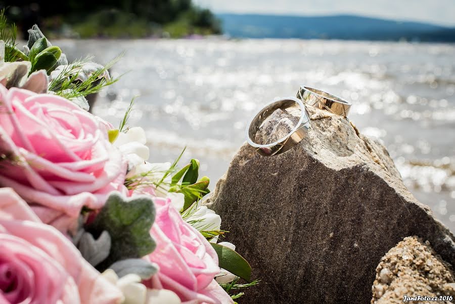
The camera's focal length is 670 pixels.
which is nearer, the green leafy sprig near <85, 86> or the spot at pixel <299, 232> The green leafy sprig near <85, 86>
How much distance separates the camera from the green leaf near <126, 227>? Around 313 millimeters
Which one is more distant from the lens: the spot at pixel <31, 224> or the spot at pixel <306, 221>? The spot at pixel <306, 221>
